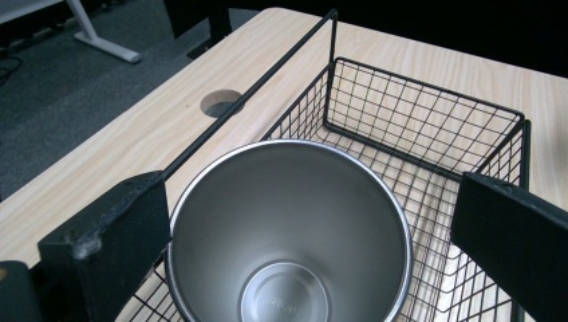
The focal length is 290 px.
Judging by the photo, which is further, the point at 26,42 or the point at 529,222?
the point at 26,42

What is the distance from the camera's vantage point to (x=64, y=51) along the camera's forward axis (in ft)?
5.379

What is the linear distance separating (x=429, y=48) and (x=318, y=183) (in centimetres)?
36.0

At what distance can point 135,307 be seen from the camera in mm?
194

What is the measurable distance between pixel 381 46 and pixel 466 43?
275mm

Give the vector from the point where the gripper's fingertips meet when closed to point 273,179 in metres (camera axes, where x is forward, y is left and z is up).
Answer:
(0.032, 0.015, -0.002)

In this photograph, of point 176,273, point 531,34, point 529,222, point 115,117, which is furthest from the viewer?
point 115,117

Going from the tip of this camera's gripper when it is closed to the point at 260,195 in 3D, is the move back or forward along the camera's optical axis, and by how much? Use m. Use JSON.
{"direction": "forward", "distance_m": 0.040}

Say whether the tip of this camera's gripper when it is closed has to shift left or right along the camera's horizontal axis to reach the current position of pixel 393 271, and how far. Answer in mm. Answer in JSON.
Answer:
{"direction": "right", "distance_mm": 31}

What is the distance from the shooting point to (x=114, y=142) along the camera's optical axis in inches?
11.49

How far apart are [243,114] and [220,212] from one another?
191mm

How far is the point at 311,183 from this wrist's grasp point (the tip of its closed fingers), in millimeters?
32

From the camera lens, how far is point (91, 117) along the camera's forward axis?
128.9 cm

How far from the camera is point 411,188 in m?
0.253

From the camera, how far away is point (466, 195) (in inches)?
3.22

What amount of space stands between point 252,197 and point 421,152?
20.0 centimetres

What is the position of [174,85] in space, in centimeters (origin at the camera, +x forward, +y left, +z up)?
(35.0, 13.2, 9.2)

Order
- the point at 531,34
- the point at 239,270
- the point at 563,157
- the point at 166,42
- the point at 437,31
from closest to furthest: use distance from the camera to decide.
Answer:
the point at 239,270 < the point at 563,157 < the point at 531,34 < the point at 437,31 < the point at 166,42

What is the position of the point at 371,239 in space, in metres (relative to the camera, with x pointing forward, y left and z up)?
(0.128, -0.039, -0.035)

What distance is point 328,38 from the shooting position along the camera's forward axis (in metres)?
0.420

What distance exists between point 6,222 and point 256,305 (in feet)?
0.712

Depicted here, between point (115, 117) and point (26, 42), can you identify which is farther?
point (26, 42)

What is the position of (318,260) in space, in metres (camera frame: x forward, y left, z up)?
(0.187, -0.022, -0.064)

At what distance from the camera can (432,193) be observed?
25.0 centimetres

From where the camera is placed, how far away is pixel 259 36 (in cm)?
42.1

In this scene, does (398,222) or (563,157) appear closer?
(398,222)

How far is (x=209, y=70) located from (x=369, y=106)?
7.96 inches
